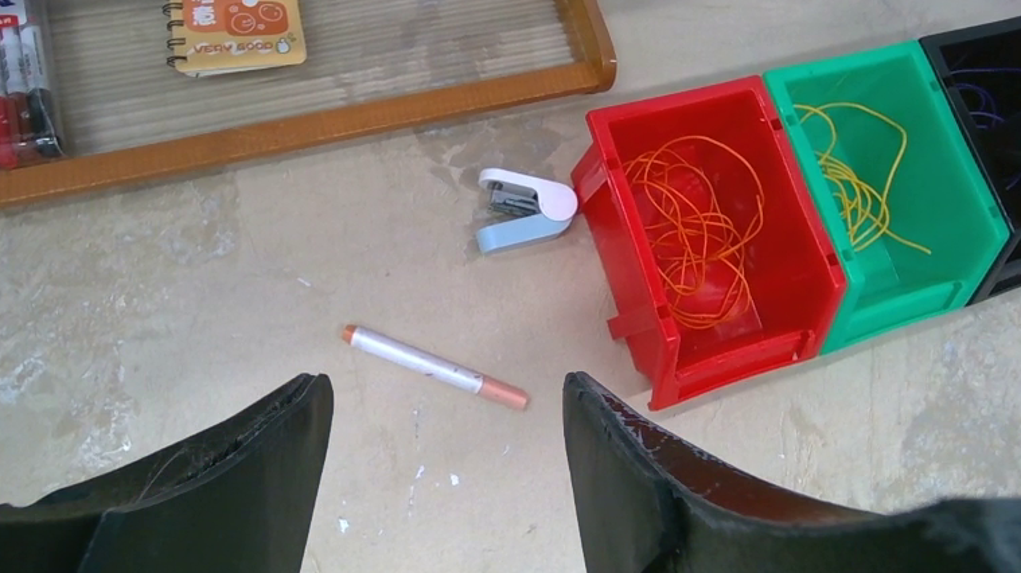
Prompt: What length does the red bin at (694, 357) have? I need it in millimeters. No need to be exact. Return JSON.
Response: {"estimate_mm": 181}

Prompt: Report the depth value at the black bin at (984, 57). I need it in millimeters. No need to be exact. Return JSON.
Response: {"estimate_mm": 395}

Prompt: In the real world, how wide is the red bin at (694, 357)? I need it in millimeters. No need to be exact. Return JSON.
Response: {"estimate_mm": 126}

